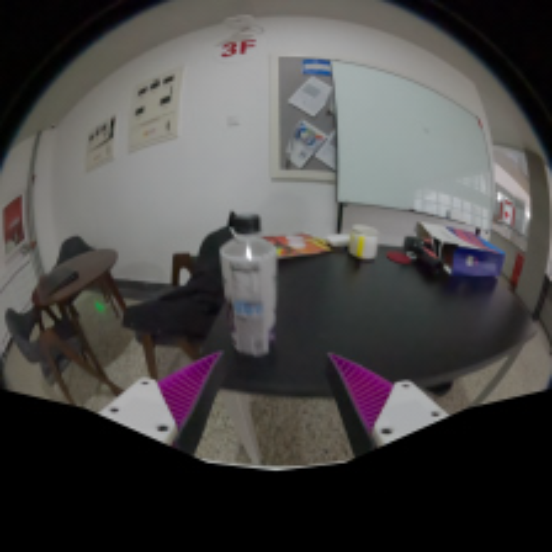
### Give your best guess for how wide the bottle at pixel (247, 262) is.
roughly 58 millimetres

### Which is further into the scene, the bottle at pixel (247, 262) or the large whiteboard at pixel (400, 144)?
The large whiteboard, I'd say.

